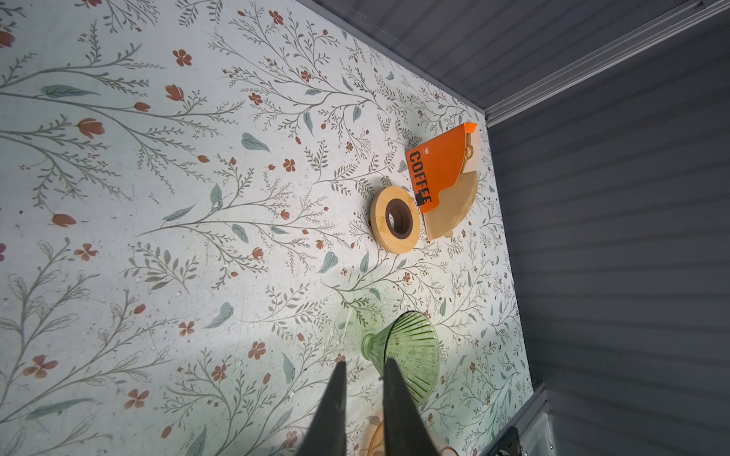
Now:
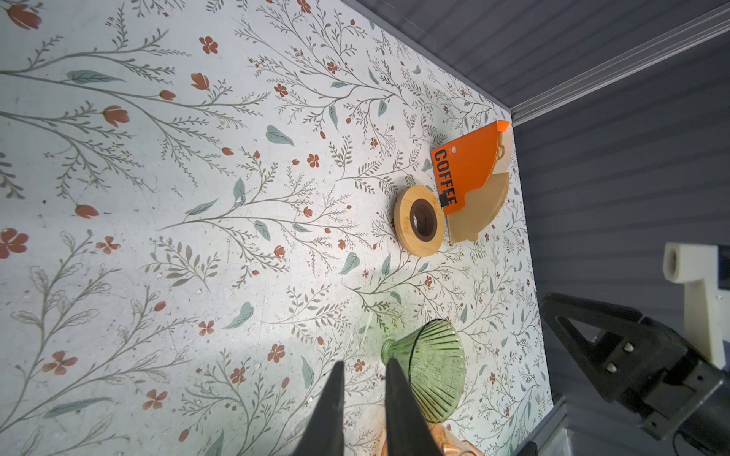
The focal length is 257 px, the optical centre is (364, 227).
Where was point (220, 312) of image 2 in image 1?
[200, 312]
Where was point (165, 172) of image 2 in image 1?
[141, 181]
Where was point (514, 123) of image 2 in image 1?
[489, 124]
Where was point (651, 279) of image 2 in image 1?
[616, 267]
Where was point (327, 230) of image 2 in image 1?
[305, 231]
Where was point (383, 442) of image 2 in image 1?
[366, 433]
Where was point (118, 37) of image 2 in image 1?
[91, 52]
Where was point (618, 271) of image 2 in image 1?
[587, 261]
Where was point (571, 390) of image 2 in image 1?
[551, 377]
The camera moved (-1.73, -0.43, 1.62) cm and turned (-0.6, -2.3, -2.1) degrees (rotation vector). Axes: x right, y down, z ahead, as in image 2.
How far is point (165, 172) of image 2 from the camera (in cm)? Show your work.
Match in image 1: (141, 181)
Lens distortion: small
Corrected for the turn = (141, 181) rotated by (0.6, 2.3, 2.1) degrees = (160, 172)
Parallax in x = 160 - 165 = -5 px, too small to triangulate
Depth by eye ≈ 21.8 cm
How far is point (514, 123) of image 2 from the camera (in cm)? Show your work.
Match in image 1: (489, 124)
Lens distortion: small
Corrected for the turn = (489, 124) rotated by (0.6, 2.3, 2.1) degrees = (506, 124)
Parallax in x = 506 - 514 = -8 px, too small to triangulate
Depth by eye ≈ 75.7 cm
